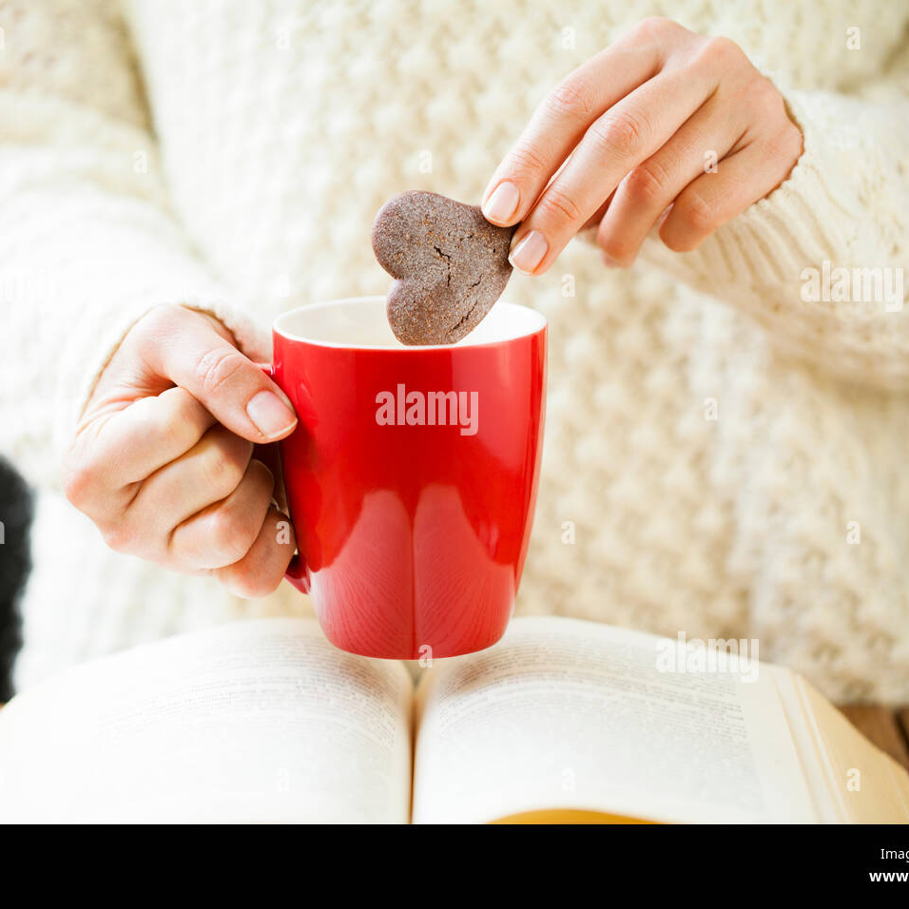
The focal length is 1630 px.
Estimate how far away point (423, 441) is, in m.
0.486
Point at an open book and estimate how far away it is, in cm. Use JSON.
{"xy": [418, 736], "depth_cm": 52.7}
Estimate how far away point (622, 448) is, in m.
0.657
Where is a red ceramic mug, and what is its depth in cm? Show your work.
Pixel: (411, 475)
Edge pixels: (381, 297), (418, 658)
Span in pixels = sqrt((418 - 381)^2 + (658 - 297)^2) = 363 px
Physical span: about 11.2 cm
Depth = focal length * physical span / span in pixels = 1630 * 11.2 / 363 = 50.3 cm
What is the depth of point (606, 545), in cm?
66.0
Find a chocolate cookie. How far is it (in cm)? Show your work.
Pixel: (439, 266)
Edge pixels: (425, 193), (454, 342)
Span in pixels = sqrt((454 - 425)^2 + (342 - 193)^2) = 152 px
Physical span: about 4.6 cm
Depth = focal length * physical span / span in pixels = 1630 * 4.6 / 152 = 49.3 cm
